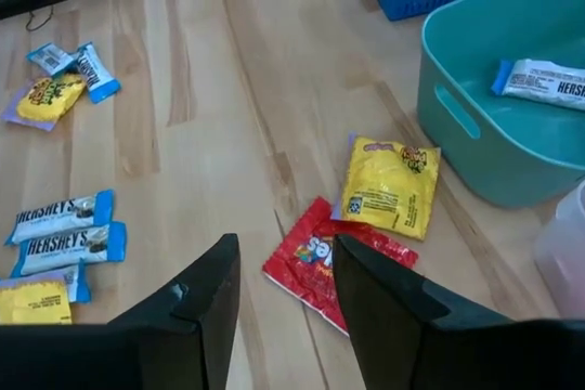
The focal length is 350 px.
If the blue-white packet @ <550, 85> tows the red packet @ <298, 264> behind it, which way is the pair heading in the image, left or right?
right
Would the claim 'the blue-white packet @ <550, 85> sits to the left of the red packet @ <298, 264> from the camera's view' be a mistake?
yes
